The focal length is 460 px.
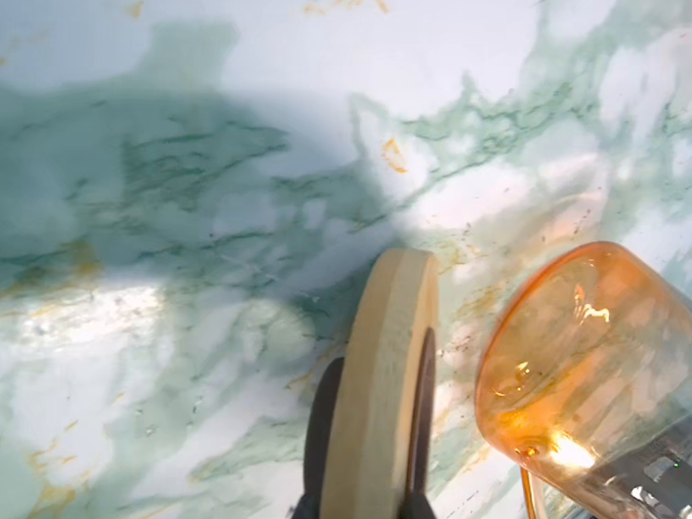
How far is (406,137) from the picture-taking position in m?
0.133

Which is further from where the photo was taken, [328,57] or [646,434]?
[646,434]

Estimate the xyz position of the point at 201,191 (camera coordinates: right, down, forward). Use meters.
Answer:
(-0.033, -0.015, 0.109)

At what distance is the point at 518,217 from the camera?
0.178m

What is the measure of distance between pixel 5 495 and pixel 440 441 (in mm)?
168

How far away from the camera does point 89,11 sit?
0.084 meters

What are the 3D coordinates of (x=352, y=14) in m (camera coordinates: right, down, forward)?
(0.002, -0.055, 0.109)

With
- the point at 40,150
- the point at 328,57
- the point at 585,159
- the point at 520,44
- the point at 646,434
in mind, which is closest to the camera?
the point at 40,150

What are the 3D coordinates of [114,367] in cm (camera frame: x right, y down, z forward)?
(-5.7, 2.5, 11.6)

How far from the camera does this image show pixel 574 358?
0.175 meters

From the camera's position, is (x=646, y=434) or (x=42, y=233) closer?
(x=42, y=233)

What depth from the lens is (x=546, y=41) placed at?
14.7 cm

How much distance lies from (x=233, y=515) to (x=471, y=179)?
0.136 m

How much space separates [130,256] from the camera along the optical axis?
107 millimetres

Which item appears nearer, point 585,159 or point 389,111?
point 389,111

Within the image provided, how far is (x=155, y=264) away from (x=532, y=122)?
12.9 centimetres

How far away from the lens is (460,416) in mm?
220

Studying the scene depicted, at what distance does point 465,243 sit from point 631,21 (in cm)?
9.7

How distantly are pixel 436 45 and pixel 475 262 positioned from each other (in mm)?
79

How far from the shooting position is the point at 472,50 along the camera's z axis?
133mm

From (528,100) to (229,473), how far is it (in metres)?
0.153

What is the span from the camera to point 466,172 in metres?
0.152

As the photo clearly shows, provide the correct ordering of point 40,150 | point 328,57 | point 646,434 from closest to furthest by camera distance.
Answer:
point 40,150 < point 328,57 < point 646,434
